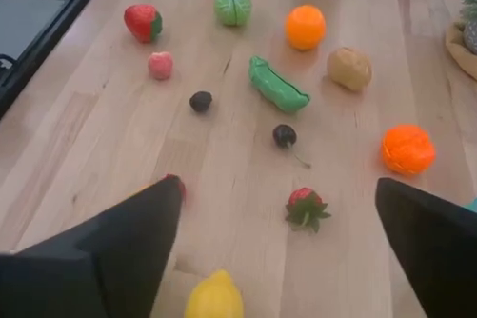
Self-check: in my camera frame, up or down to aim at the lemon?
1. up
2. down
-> 2.
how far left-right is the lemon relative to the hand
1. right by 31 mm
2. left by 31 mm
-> 2.
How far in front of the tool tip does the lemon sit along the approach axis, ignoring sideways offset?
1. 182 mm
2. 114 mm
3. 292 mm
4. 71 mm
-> 4.
